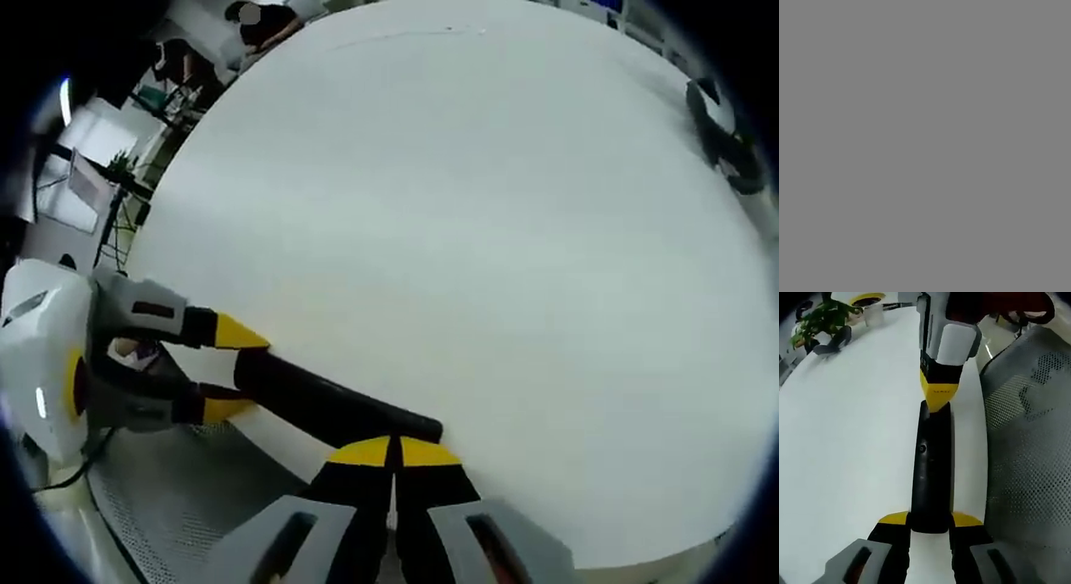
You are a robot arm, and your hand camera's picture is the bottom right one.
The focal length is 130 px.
Say the depth of the spot at column 971, row 353.
a: 5 centimeters
b: 8 centimeters
c: 18 centimeters
d: 12 centimeters
b
How far is the white counter at pixel column 840, row 450 from where the picture was taken?
a: 15 centimeters
b: 29 centimeters
a
Along the camera's depth axis, how much farther is the spot at column 845, row 376 than the black remote control at pixel column 931, row 468?
a: 45 centimeters
b: 17 centimeters
c: 10 centimeters
d: 28 centimeters
c
depth of the spot at column 864, row 479
a: 14 centimeters
b: 10 centimeters
a
Compute the depth of the spot at column 931, row 400 in camera coordinates.
a: 5 centimeters
b: 25 centimeters
c: 11 centimeters
c
Estimate how far from the lens the spot at column 907, row 459 is.
a: 15 centimeters
b: 29 centimeters
a
For this image, determine the depth of the spot at column 862, row 403.
a: 9 centimeters
b: 36 centimeters
c: 18 centimeters
d: 5 centimeters
c
The black remote control at pixel column 931, row 468 to the white counter at pixel column 840, row 450, how far?
a: 13 centimeters
b: 25 centimeters
c: 84 centimeters
d: 45 centimeters
a
